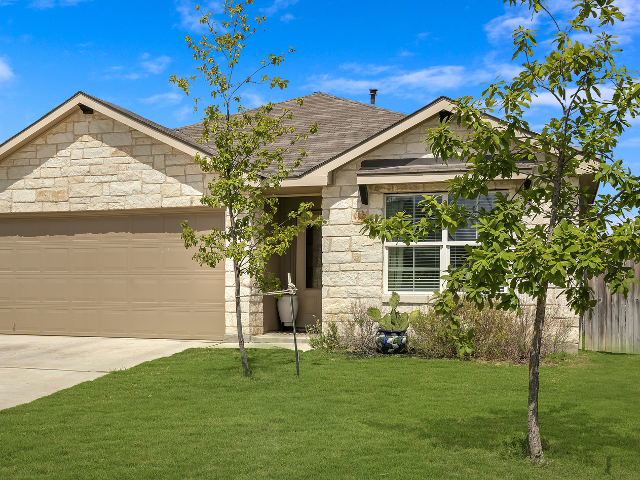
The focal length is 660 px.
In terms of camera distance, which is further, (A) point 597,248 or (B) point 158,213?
(B) point 158,213

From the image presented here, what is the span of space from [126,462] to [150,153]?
8.53 m

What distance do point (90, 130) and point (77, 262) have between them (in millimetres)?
2676

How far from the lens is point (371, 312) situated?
35.7ft

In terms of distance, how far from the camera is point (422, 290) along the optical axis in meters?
11.4

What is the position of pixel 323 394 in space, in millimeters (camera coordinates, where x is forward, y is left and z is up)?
(7641, -31, -1788)

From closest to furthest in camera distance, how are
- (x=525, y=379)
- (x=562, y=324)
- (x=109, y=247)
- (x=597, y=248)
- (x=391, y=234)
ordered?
(x=597, y=248), (x=391, y=234), (x=525, y=379), (x=562, y=324), (x=109, y=247)

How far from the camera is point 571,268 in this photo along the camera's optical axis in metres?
4.62

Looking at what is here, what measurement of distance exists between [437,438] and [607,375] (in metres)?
4.57

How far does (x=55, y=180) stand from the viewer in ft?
42.9

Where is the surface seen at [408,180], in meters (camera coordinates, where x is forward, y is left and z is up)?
(11.14, -1.48, 0.99)

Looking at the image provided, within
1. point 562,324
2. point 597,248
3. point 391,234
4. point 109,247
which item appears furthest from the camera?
point 109,247

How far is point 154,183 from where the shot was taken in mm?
12585

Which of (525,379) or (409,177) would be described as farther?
(409,177)

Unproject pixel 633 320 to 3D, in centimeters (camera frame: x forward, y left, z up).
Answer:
(1167, -540, -138)

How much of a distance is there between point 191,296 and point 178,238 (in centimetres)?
114

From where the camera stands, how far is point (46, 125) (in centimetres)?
1292

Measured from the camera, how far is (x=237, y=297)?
866cm

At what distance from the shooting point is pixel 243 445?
5.55 metres

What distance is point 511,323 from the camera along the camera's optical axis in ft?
34.7

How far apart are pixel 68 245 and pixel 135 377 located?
5596mm

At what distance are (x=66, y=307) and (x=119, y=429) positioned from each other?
787cm
